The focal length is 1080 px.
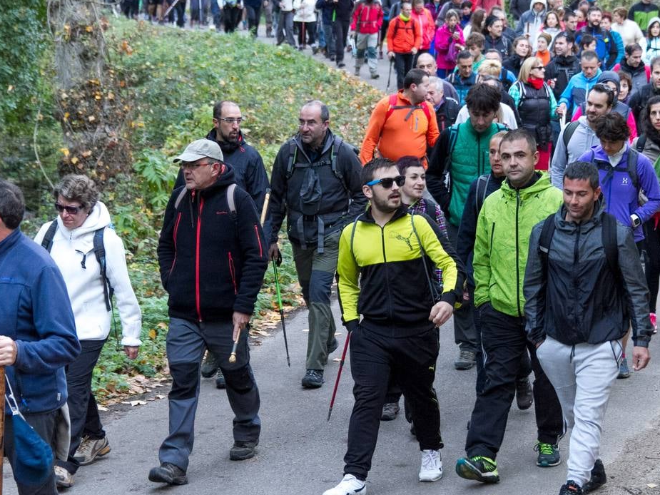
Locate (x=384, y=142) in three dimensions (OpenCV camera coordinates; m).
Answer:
(0.54, -1.04, 10.60)

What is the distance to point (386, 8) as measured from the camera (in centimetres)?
2752

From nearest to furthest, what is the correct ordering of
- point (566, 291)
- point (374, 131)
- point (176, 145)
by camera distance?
point (566, 291), point (374, 131), point (176, 145)

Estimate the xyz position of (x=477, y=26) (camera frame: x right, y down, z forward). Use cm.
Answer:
(265, -397, 1916)

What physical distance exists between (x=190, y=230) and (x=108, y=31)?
1169 cm

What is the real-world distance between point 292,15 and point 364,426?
78.6ft

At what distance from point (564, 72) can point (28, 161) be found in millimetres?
10017

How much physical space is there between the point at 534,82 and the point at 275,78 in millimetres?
12233

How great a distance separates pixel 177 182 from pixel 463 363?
9.83 feet

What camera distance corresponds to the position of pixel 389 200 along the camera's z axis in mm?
6634

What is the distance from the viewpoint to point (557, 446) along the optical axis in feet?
23.3

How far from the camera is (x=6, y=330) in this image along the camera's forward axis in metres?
5.16

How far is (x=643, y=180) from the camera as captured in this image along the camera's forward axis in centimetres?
851

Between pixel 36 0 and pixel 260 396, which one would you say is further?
pixel 36 0

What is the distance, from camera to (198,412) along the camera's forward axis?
849 centimetres

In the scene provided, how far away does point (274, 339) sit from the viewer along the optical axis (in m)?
10.7

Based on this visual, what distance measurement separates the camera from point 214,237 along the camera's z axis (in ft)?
23.1

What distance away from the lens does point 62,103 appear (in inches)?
665

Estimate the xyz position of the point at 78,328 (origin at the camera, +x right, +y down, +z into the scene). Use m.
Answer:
(-1.58, 0.51, 6.88)

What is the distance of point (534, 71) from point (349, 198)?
14.0ft

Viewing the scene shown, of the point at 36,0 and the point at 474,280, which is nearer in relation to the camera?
the point at 474,280

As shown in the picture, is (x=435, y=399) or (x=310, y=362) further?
(x=310, y=362)

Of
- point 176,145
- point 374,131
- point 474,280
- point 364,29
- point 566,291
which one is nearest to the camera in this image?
point 566,291
